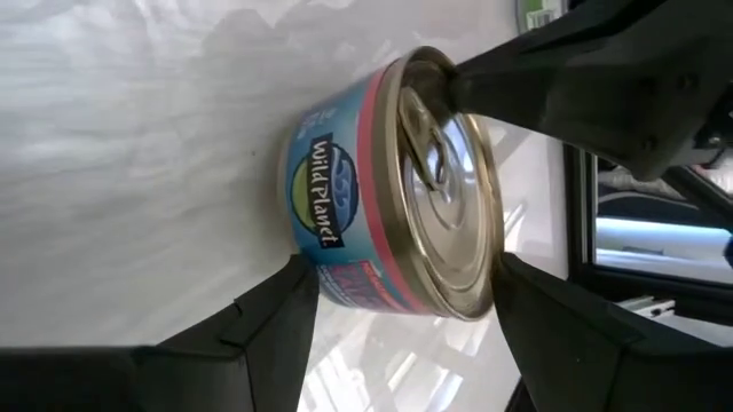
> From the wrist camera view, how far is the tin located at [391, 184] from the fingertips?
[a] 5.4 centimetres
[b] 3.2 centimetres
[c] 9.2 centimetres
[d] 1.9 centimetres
b
